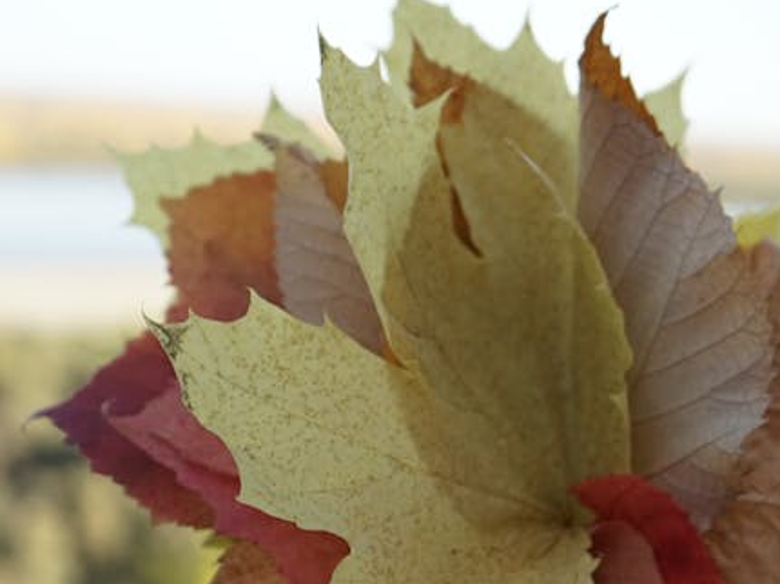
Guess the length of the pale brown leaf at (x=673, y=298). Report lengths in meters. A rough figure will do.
0.16 m
